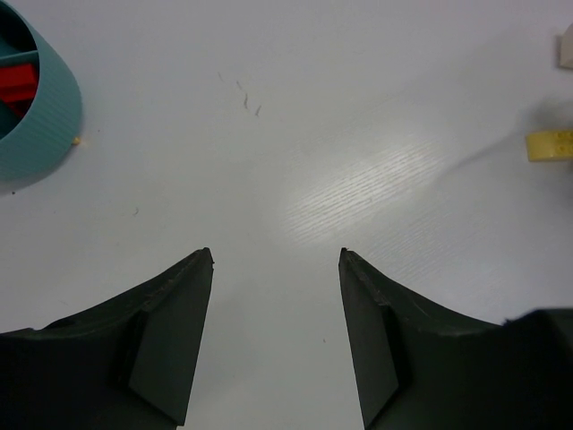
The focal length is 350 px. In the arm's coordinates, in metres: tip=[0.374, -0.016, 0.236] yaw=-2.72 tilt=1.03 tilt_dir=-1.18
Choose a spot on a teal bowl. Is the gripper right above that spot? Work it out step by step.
Teal bowl: pixel (37, 141)
Spot straight below the gripper: (269, 267)
Gap right in the image ≈ -0.202 m
Gap up in the image ≈ 0.107 m
Image right, in the arm's axes = (cos(yaw), sin(yaw)) = (cos(-2.72), sin(-2.72)) = (-0.912, -0.409)
Image up, in the arm's axes = (-sin(yaw), cos(yaw)) = (0.409, -0.912)
Move = gap right × image right + gap up × image up = -0.202 × (-0.912, -0.409) + 0.107 × (0.409, -0.912) = (0.228, -0.015) m
Goal = tip + move = (0.374, -0.016) + (0.228, -0.015) = (0.602, -0.031) m
Distance to move = √(0.228² + (-0.015)²) = 0.228 m
Lined up (within 0.02 m)? 0.228 ≥ 0.02, so no
